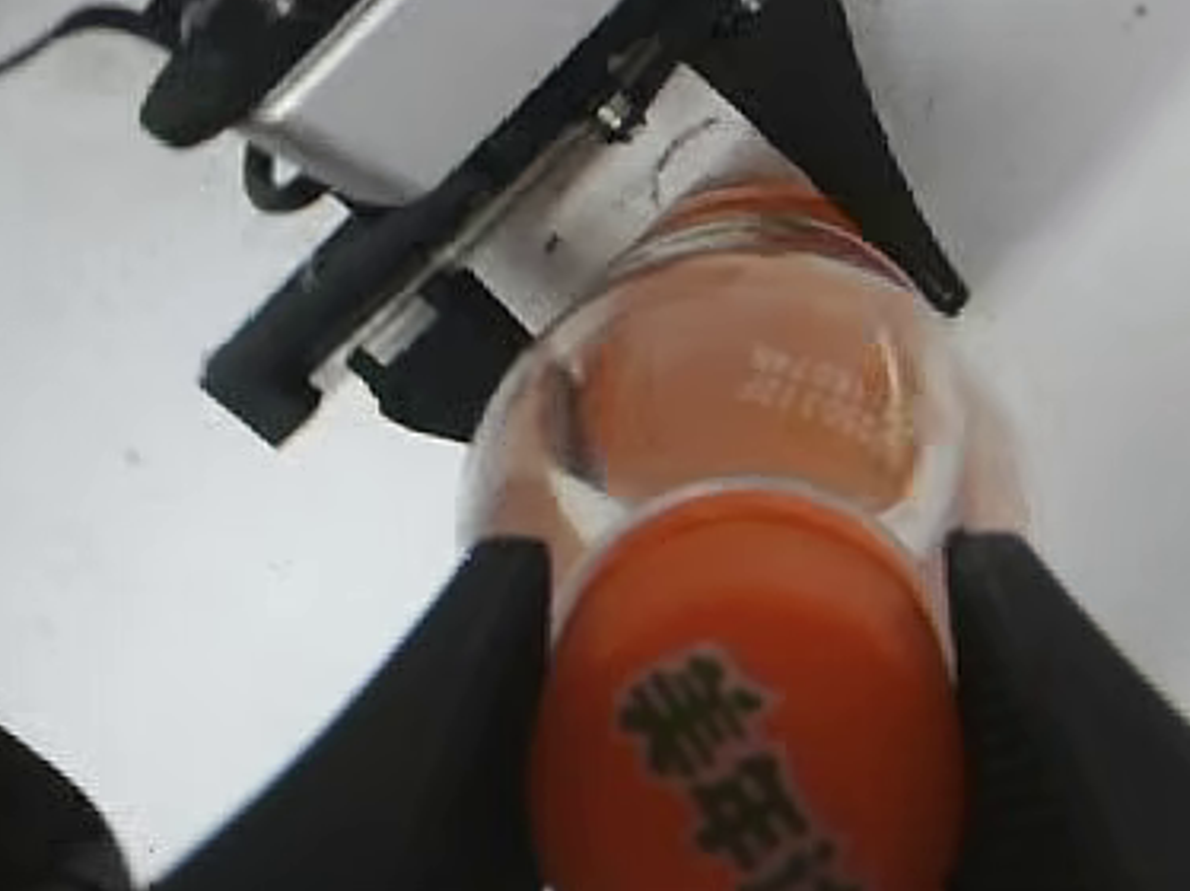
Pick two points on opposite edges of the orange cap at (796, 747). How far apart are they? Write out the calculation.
Actual size ≈ 2.7 cm
Edge pixels: (536, 747), (959, 747)
Size in pixels = 959 - 536 = 423 px
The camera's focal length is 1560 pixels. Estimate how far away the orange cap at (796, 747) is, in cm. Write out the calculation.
Depth = focal length · actual size / size in pixels = 1560 · 2.7 / 423 = 10.0 cm
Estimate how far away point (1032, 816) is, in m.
0.09
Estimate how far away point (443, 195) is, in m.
0.25
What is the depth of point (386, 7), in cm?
17.8
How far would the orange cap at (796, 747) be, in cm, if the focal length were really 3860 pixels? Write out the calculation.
Depth = focal length · actual size / size in pixels = 3860 · 2.7 / 423 = 24.6 cm
